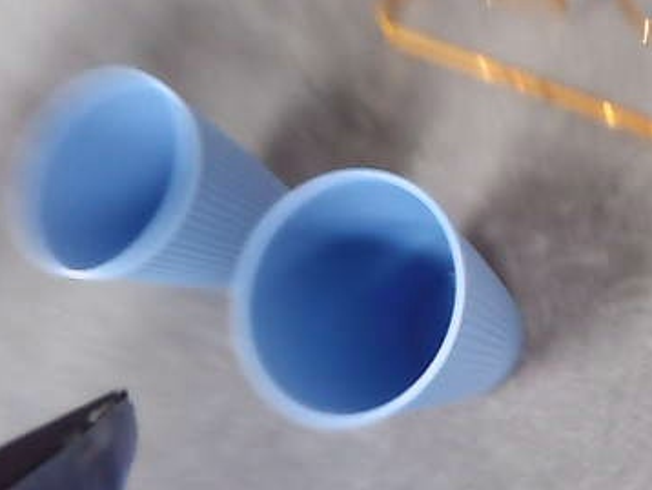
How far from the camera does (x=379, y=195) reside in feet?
0.946

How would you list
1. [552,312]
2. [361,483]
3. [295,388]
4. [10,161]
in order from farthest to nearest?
[10,161] → [361,483] → [552,312] → [295,388]

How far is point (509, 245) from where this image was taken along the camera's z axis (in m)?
0.356

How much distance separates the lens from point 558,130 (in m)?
0.357

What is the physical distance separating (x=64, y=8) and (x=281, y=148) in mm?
199

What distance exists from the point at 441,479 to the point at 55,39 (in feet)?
1.191

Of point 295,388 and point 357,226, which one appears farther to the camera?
point 357,226

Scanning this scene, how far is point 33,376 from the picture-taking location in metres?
0.473

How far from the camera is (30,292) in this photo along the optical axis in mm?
490

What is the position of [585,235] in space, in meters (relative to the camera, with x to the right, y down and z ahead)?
(0.110, -0.004, 0.339)

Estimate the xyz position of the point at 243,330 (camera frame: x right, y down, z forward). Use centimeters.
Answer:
(-2.8, 2.9, 28.1)

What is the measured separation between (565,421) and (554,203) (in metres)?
0.094

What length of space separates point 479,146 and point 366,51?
85mm

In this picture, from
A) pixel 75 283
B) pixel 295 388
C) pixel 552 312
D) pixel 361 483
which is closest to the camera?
pixel 295 388

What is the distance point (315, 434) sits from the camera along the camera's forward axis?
1.249 feet

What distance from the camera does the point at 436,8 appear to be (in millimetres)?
405

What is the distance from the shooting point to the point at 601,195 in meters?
0.340

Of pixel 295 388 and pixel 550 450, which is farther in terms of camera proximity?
pixel 550 450

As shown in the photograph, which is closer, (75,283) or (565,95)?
(565,95)

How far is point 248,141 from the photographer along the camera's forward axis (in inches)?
17.38

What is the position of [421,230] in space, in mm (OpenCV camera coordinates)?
(37, -6, 314)

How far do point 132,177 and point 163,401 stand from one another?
116 mm

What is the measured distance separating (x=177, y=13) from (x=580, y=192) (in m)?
0.265
